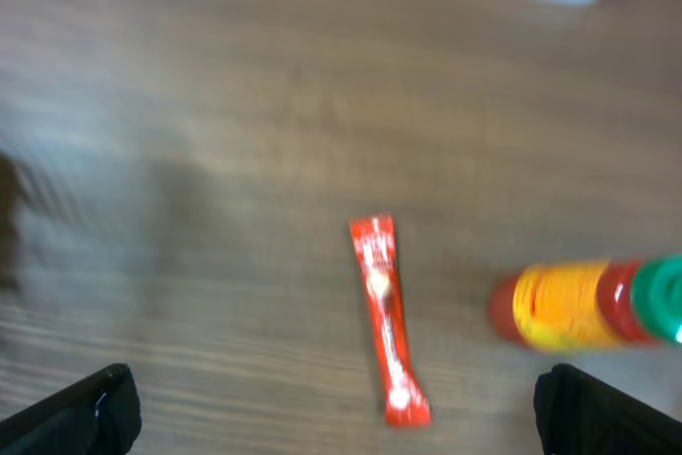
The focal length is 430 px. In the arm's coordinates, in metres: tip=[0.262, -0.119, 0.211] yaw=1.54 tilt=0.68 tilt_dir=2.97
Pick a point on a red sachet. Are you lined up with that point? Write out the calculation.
Red sachet: pixel (373, 232)
Going straight down, the gripper lands at: (306, 349)
Offset right in the picture ≈ 0.048 m
Offset up in the picture ≈ 0.090 m
Picture right, in the arm's axes = (cos(yaw), sin(yaw)) = (cos(1.54), sin(1.54)) = (0.031, 1.000)
Picture up, in the arm's axes = (-sin(yaw), cos(yaw)) = (-1.000, 0.031)
Move = offset right × picture right + offset up × picture up = 0.048 × (0.031, 1.000) + 0.090 × (-1.000, 0.031) = (-0.089, 0.051) m
New position = tip + move = (0.262, -0.119) + (-0.089, 0.051) = (0.173, -0.068) m
Distance to move = √((-0.089)² + 0.051²) = 0.103 m
Lined up (within 0.02 m)? 0.103 ≥ 0.02, so no
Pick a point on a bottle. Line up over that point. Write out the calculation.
Bottle: pixel (589, 304)
Going straight down, the gripper lands at: (306, 349)
Offset right in the picture ≈ 0.148 m
Offset up in the picture ≈ 0.029 m
Picture right, in the arm's axes = (cos(yaw), sin(yaw)) = (cos(1.54), sin(1.54)) = (0.031, 1.000)
Picture up, in the arm's axes = (-sin(yaw), cos(yaw)) = (-1.000, 0.031)
Move = offset right × picture right + offset up × picture up = 0.148 × (0.031, 1.000) + 0.029 × (-1.000, 0.031) = (-0.024, 0.149) m
New position = tip + move = (0.262, -0.119) + (-0.024, 0.149) = (0.238, 0.030) m
Distance to move = √((-0.024)² + 0.149²) = 0.151 m
Already lined up (within 0.02 m)? 0.151 ≥ 0.02, so no
